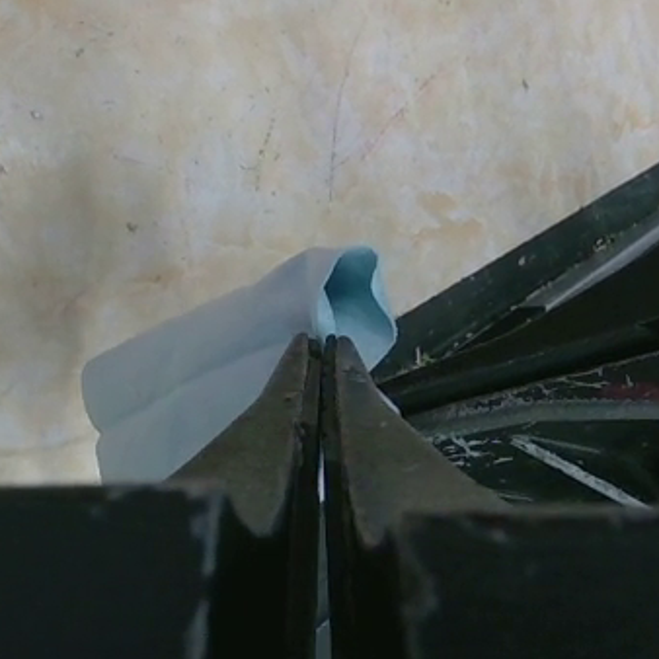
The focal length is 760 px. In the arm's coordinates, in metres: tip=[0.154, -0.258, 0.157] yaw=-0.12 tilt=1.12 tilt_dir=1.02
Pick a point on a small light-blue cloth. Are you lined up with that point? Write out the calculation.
Small light-blue cloth: pixel (168, 388)
Spot straight below the gripper: (54, 343)
Gap right in the image ≈ -0.009 m (measured in the arm's xy plane; from this camera angle, the point appears right of the landing spot)
Gap up in the image ≈ -0.008 m
Image right, in the arm's axes = (cos(yaw), sin(yaw)) = (cos(-0.12), sin(-0.12)) = (0.993, -0.120)
Image up, in the arm's axes = (-sin(yaw), cos(yaw)) = (0.120, 0.993)
Move = gap right × image right + gap up × image up = -0.009 × (0.993, -0.120) + (-0.008) × (0.120, 0.993) = (-0.010, -0.007) m
New position = tip + move = (0.154, -0.258) + (-0.010, -0.007) = (0.144, -0.265) m
Length of the move = √((-0.010)² + (-0.007)²) = 0.012 m
Lined up (within 0.02 m)? 0.012 < 0.02, so yes
